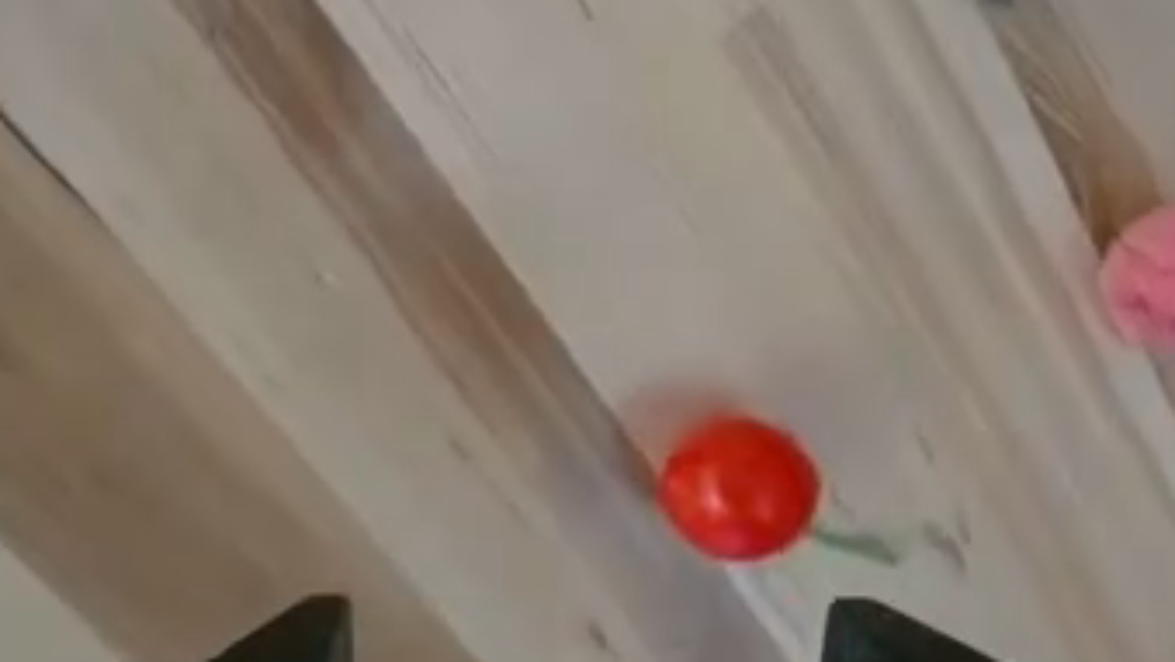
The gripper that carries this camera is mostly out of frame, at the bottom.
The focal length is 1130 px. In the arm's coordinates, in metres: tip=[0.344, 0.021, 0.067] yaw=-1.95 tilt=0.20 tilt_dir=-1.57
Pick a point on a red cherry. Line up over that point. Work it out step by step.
Red cherry: at (736, 486)
Going straight down, the gripper lands at: (485, 451)
Gap right in the image ≈ 0.037 m
Gap up in the image ≈ -0.005 m
Image right, in the arm's axes = (cos(yaw), sin(yaw)) = (cos(-1.95), sin(-1.95)) = (-0.370, -0.929)
Image up, in the arm's axes = (-sin(yaw), cos(yaw)) = (0.929, -0.370)
Move = gap right × image right + gap up × image up = 0.037 × (-0.370, -0.929) + (-0.005) × (0.929, -0.370) = (-0.018, -0.033) m
Target = tip + move = (0.344, 0.021) + (-0.018, -0.033) = (0.326, -0.012) m
Distance to move = √((-0.018)² + (-0.033)²) = 0.038 m
Lined up already (within 0.02 m)? 0.038 ≥ 0.02, so no
